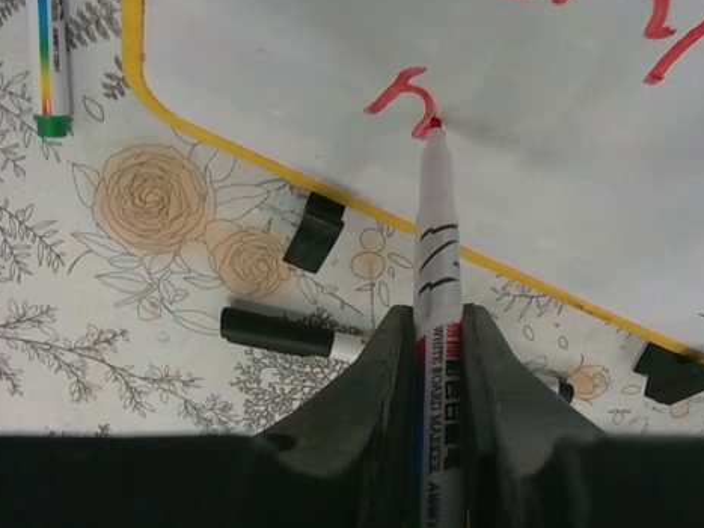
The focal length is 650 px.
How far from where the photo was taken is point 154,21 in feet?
0.57

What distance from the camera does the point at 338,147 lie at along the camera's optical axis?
0.648 ft

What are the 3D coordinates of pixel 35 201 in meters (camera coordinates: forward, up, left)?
(0.242, 0.022, 0.109)

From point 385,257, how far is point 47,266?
0.397 ft

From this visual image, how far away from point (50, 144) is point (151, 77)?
0.06 m

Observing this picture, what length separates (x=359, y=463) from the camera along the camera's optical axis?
2.52 inches

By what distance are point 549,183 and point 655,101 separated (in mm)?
42

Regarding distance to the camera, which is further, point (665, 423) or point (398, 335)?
point (665, 423)

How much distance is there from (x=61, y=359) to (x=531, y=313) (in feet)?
0.59

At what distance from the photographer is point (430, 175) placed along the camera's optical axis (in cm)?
15.5

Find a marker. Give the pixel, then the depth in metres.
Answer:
(437, 217), 0.144 metres

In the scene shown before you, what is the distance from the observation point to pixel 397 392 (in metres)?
0.10

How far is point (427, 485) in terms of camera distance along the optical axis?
0.10 m

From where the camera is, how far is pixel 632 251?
194 mm

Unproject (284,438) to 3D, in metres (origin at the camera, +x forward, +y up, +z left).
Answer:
(0.076, -0.020, 0.007)

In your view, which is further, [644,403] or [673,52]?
[644,403]

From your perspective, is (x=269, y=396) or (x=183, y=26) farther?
(x=269, y=396)

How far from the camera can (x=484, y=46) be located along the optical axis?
0.15 meters

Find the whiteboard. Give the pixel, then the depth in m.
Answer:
(581, 157), 0.166 m
